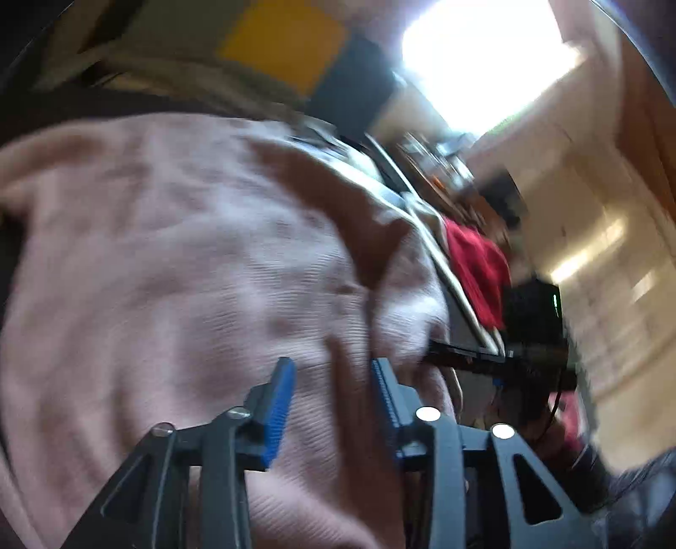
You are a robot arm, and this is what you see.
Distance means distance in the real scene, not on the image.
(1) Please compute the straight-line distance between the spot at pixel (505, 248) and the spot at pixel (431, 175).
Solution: 1.548 m.
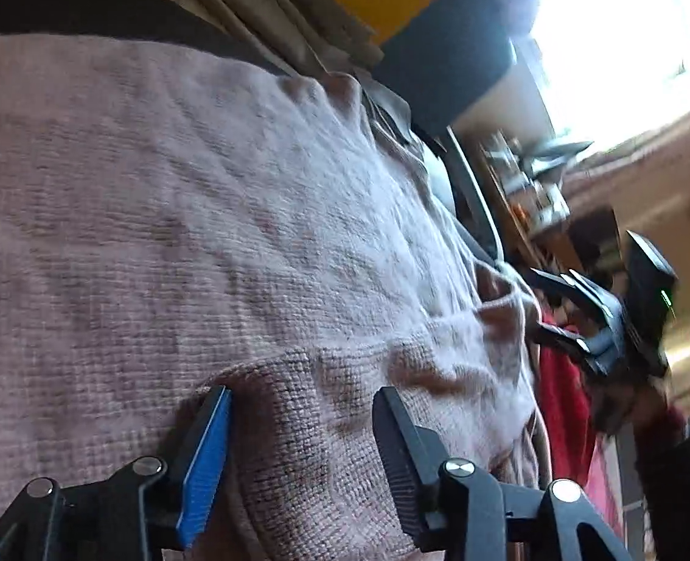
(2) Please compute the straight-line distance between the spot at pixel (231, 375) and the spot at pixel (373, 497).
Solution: 0.077 m.
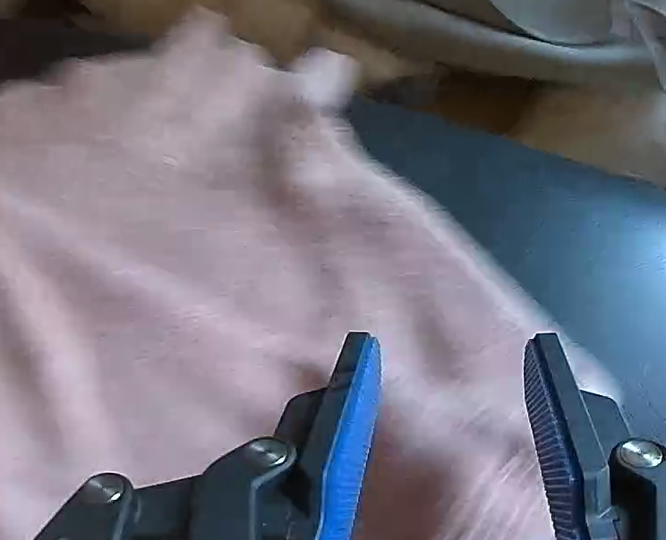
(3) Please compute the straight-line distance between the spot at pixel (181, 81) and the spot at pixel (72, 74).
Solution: 0.086 m.
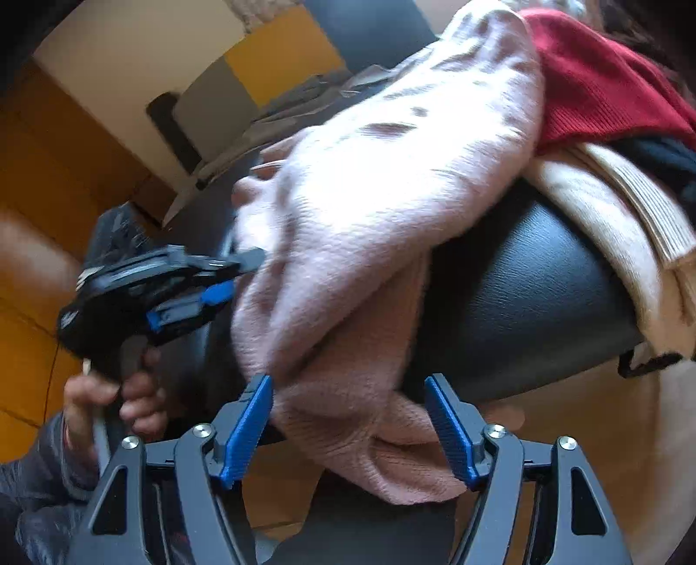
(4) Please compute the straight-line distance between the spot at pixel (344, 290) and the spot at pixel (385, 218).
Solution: 0.035 m.
